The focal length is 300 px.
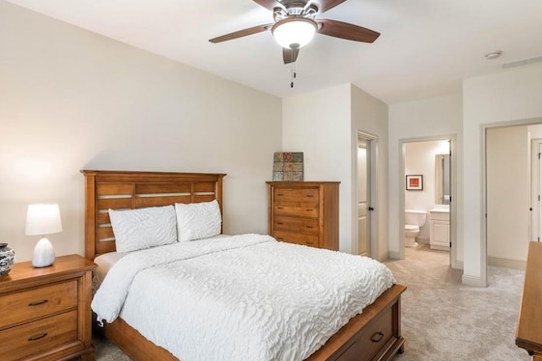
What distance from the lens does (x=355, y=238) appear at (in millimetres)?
4220

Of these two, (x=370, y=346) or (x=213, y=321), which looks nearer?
(x=213, y=321)

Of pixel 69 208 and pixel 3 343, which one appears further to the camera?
pixel 69 208

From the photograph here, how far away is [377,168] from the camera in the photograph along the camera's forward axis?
196 inches

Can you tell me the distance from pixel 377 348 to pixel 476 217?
2.77 m

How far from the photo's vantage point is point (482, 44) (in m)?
3.11

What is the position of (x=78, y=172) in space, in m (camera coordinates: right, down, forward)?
(-1.71, -0.07, 2.61)

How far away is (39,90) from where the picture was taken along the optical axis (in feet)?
7.86

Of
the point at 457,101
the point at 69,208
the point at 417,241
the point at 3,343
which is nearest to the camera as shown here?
the point at 3,343

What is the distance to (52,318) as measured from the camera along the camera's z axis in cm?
200

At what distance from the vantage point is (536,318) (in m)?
1.12

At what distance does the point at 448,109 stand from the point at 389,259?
8.50ft

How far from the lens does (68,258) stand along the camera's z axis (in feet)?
7.73

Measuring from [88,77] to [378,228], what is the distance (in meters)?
4.39

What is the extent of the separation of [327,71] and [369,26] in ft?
3.54

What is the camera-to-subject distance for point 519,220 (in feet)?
15.5

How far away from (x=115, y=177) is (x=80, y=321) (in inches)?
49.4

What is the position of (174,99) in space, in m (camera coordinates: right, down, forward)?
(-1.09, -0.91, 3.37)

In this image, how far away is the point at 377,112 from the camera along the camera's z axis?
16.3 feet

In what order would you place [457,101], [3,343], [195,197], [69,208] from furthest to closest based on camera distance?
[457,101], [195,197], [69,208], [3,343]

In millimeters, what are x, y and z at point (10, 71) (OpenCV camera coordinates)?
(-2026, -842, 2261)

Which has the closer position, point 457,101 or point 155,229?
point 155,229

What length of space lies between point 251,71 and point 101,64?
1649mm
